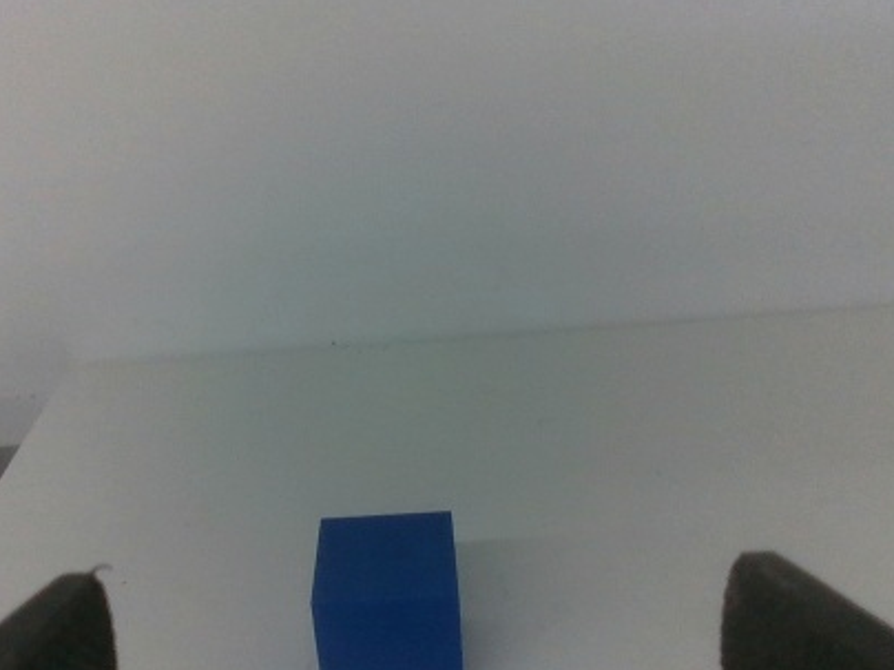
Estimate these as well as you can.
(1) i need the depth for the blue cube located at (x=390, y=613)
In millimetres, please. Digits only.
Solution: 337
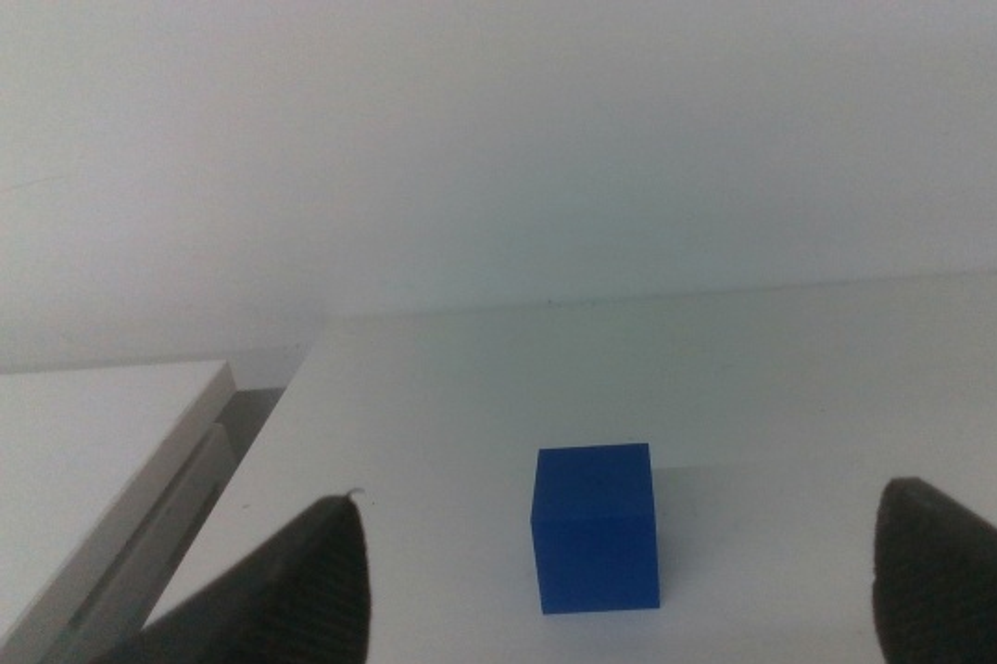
(2) i need the depth for the blue cube located at (x=597, y=529)
In millimetres, please. Digits only.
Solution: 337
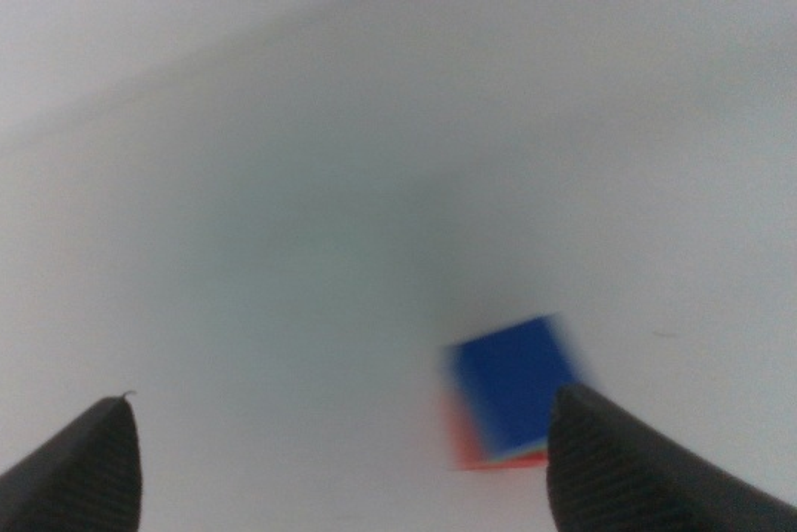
(3) i need the depth for the blue cube located at (x=515, y=385)
In millimetres, please. Digits only.
Solution: 281
